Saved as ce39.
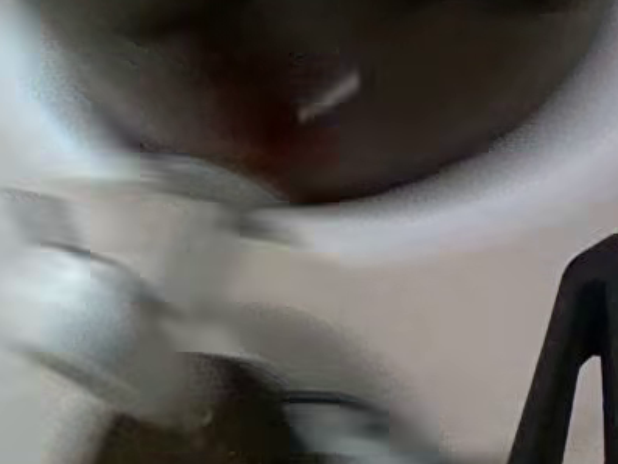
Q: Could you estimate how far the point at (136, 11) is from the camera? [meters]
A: 0.21
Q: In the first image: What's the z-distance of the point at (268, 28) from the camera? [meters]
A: 0.21
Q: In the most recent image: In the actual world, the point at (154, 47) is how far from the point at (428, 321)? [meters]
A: 0.28
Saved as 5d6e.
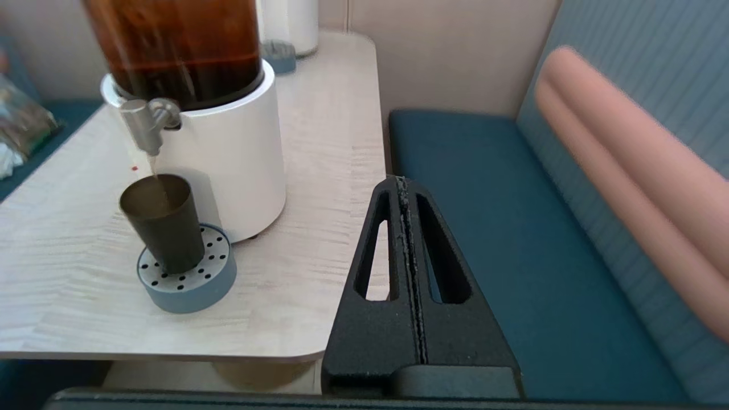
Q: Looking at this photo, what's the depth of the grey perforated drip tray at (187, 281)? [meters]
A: 0.47
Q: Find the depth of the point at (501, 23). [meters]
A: 1.35
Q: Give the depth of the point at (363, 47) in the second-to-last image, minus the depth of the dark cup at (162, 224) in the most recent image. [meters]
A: -0.20
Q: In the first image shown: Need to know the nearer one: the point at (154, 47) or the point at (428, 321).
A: point at (154, 47)
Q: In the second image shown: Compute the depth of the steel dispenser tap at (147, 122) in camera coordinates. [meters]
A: 0.37
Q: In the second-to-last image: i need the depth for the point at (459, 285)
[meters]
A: 0.48
